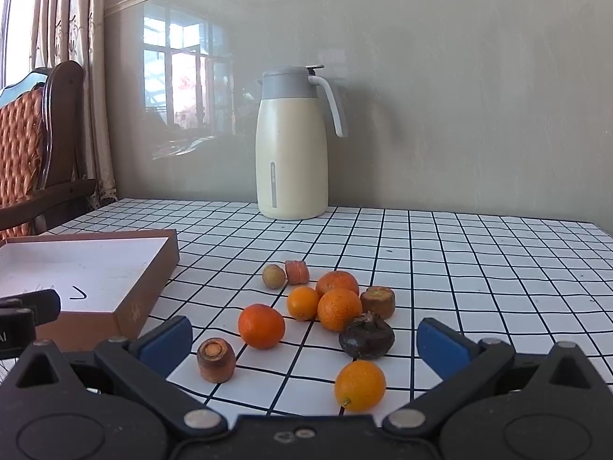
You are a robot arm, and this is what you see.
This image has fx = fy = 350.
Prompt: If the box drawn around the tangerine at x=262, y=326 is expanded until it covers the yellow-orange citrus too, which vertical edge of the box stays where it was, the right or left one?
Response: left

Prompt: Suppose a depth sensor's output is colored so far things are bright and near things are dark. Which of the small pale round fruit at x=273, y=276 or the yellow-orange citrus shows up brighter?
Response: the small pale round fruit

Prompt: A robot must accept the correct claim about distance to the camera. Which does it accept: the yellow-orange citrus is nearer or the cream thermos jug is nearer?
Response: the yellow-orange citrus is nearer

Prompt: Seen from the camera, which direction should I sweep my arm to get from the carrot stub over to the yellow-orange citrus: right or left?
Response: right

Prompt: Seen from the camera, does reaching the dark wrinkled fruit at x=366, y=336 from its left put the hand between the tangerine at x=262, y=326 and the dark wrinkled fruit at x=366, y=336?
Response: yes

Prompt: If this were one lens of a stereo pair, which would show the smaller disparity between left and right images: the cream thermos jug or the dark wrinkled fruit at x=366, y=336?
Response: the cream thermos jug

